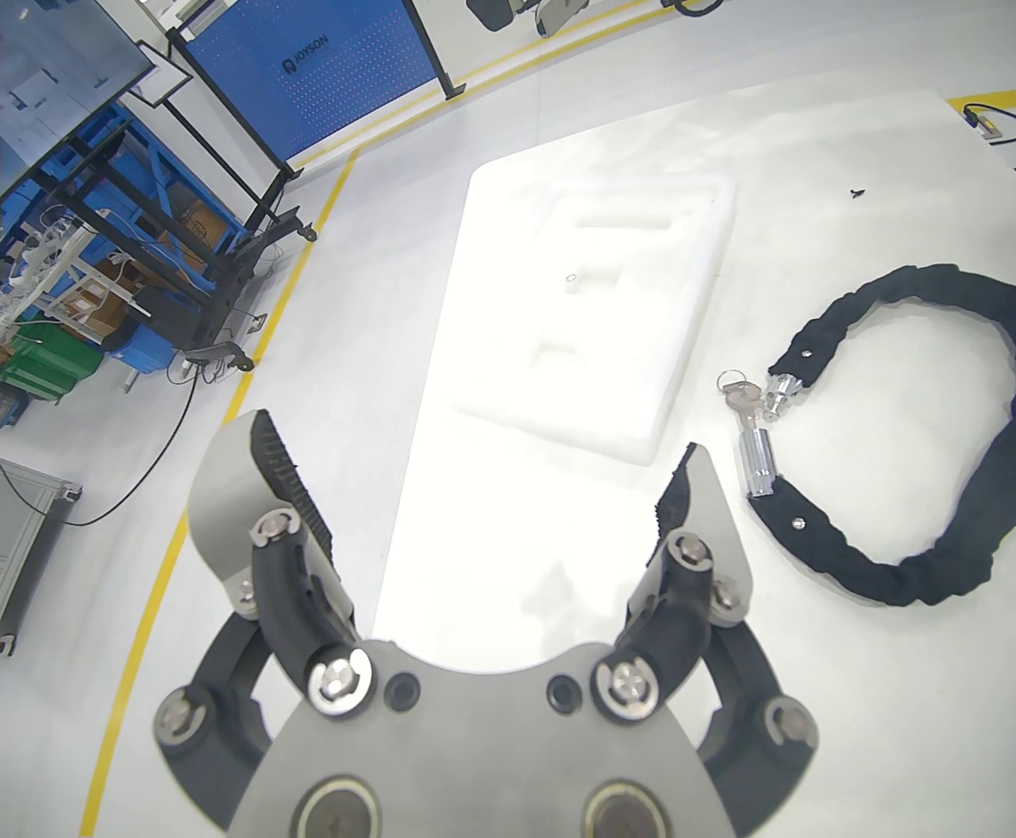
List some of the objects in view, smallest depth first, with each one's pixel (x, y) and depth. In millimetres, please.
small black screw: [563, 693]; 60 mm
small black screw: [402, 692]; 61 mm
silver key: [744, 397]; 288 mm
white foam block: [583, 332]; 332 mm
black wheeled stand: [191, 319]; 1944 mm
cardboard box: [91, 305]; 2165 mm
blue plastic bin: [146, 351]; 2256 mm
cardboard box: [198, 218]; 2466 mm
blue pegboard panel: [300, 72]; 2540 mm

